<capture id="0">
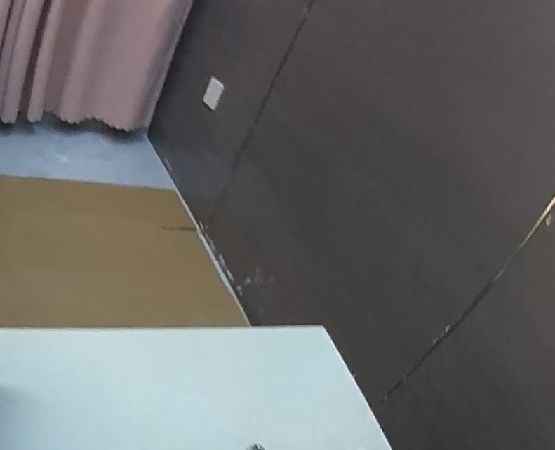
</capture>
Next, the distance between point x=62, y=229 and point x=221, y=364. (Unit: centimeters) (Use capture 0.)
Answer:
89.8 cm
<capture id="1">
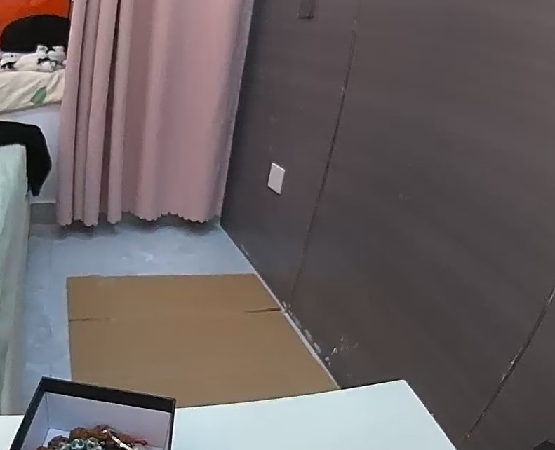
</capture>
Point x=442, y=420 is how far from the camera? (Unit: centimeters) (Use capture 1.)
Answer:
79.6 cm
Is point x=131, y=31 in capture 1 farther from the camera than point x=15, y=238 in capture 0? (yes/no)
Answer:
Yes
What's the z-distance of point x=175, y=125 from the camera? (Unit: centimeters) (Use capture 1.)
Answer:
164.0 cm
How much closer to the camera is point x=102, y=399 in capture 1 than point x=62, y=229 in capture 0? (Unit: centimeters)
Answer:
75.6 cm
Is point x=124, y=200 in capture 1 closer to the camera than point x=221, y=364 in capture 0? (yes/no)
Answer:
No
